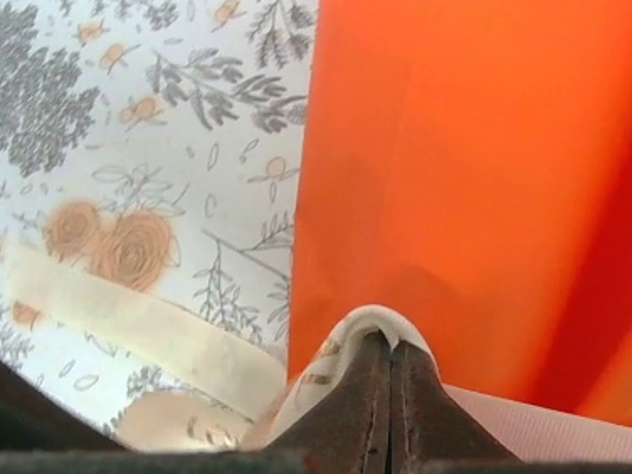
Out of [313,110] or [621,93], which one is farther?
[313,110]

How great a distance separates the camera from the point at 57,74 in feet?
1.25

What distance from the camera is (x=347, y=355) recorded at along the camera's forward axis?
0.14m

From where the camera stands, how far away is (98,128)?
349 mm

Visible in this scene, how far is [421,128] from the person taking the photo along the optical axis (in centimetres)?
16.8

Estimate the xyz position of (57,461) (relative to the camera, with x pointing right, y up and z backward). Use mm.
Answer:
(-14, -12, -37)

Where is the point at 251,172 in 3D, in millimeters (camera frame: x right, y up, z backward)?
(-27, 28, -293)

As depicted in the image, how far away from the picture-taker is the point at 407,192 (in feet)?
0.56

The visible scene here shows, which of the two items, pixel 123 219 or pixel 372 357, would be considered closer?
pixel 372 357

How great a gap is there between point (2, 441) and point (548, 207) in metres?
0.13

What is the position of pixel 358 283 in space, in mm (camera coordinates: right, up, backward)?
(12, -13, -182)

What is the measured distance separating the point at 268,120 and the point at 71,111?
0.12 meters

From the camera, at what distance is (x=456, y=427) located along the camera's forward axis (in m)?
0.09

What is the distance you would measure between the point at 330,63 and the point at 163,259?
13.8 centimetres

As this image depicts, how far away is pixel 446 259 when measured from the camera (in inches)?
6.56

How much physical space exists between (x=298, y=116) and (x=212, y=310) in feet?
0.30

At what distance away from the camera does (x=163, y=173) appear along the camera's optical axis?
316mm

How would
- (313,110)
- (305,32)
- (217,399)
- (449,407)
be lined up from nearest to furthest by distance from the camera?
(449,407) < (313,110) < (217,399) < (305,32)

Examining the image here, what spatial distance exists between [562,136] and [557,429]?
0.230ft

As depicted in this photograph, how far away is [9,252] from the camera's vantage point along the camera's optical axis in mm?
343

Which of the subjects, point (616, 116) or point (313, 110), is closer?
point (616, 116)

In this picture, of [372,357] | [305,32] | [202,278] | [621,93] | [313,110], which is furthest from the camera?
[305,32]

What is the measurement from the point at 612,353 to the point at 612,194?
0.04 m
